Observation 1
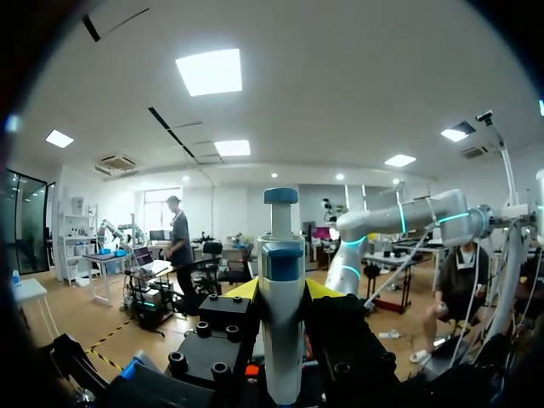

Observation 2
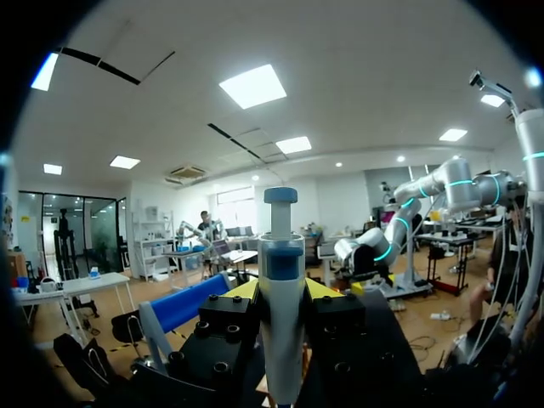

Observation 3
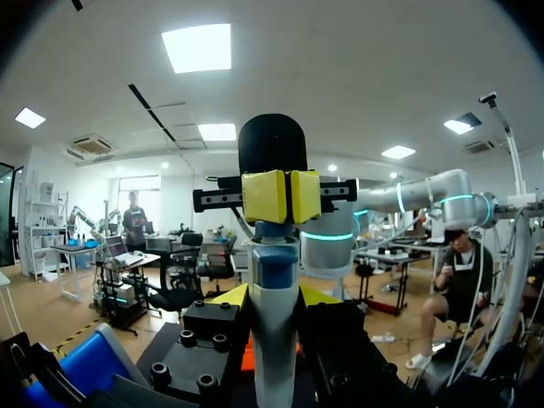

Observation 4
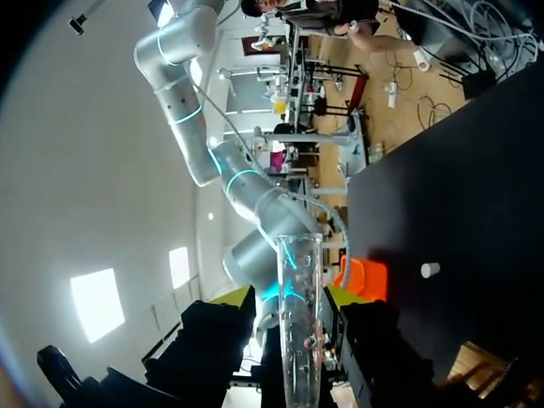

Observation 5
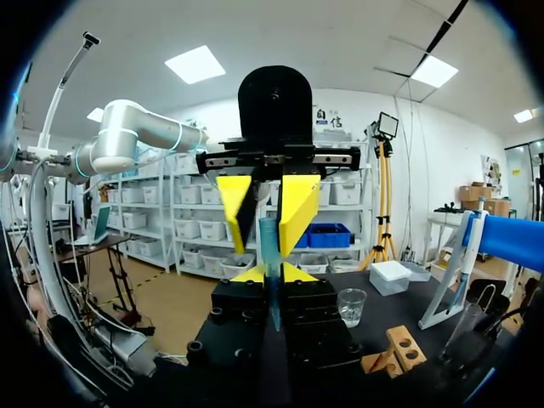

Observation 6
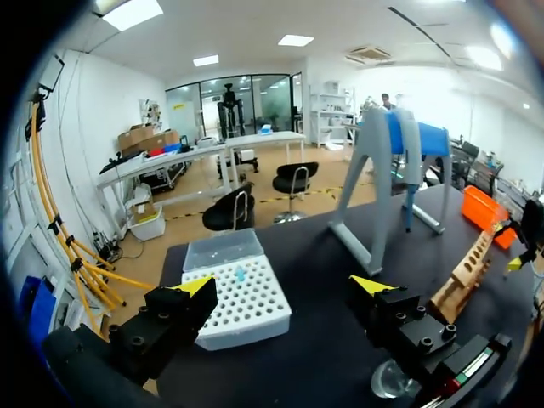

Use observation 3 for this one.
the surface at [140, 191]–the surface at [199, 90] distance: 4.26 meters
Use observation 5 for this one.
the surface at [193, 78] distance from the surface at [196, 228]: 1.98 meters
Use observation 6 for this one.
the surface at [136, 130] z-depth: 1.93 meters
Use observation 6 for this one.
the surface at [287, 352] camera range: 0.19 meters
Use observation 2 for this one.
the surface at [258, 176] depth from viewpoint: 5.04 meters
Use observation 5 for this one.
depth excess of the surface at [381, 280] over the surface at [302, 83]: 0.31 meters
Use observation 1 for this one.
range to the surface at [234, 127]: 2.36 meters
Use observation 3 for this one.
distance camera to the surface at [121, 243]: 1.74 meters
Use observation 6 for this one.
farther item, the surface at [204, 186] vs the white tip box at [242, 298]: the surface at [204, 186]
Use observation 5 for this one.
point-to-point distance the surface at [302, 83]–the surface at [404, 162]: 2.70 meters
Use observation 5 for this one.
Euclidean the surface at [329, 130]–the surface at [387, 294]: 2.21 meters
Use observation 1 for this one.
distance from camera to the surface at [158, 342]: 1.19 meters
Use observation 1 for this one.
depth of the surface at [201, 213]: 5.00 meters
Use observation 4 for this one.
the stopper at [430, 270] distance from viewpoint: 0.20 meters
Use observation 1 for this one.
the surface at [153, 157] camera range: 2.82 meters
